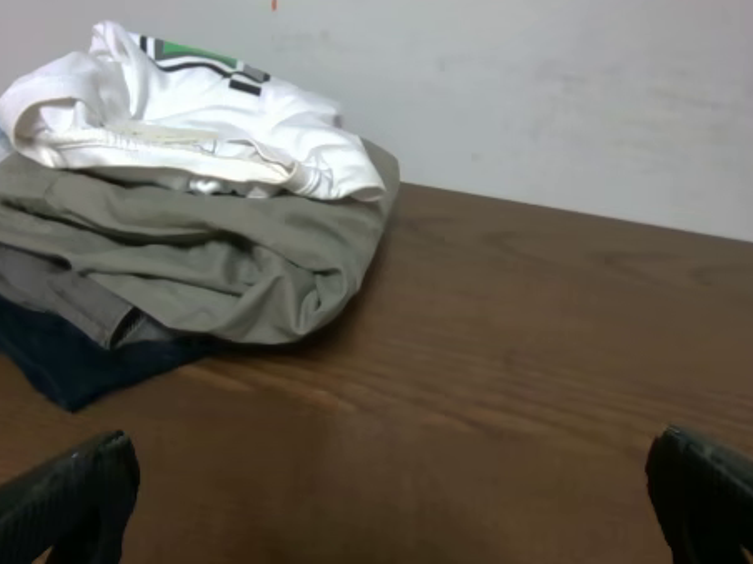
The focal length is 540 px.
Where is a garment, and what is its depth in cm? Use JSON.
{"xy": [149, 112], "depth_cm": 39.3}
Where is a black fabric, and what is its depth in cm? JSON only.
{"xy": [75, 371], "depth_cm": 29.9}
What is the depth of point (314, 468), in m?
0.283
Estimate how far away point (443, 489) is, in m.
0.283
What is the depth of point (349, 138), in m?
0.397
